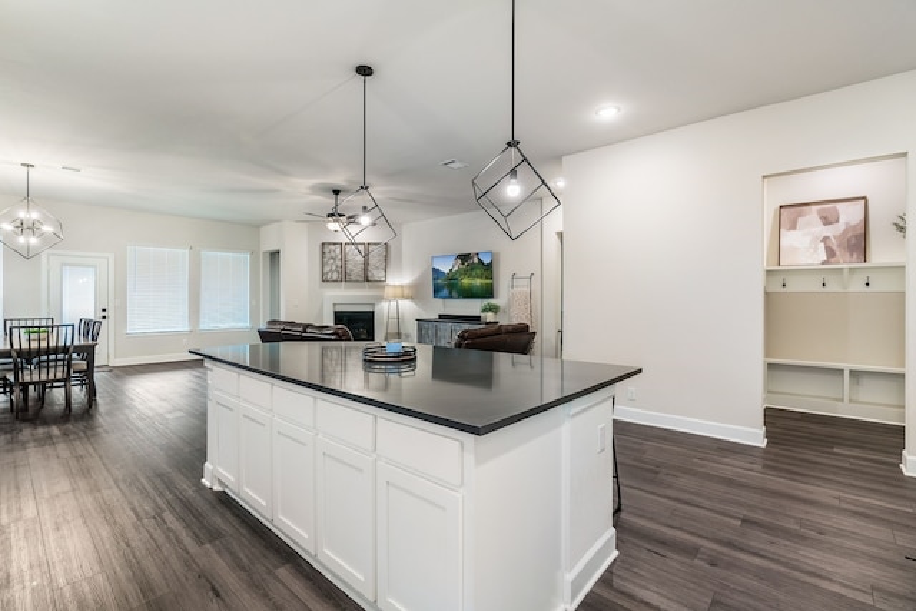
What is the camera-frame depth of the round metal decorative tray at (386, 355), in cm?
254.9
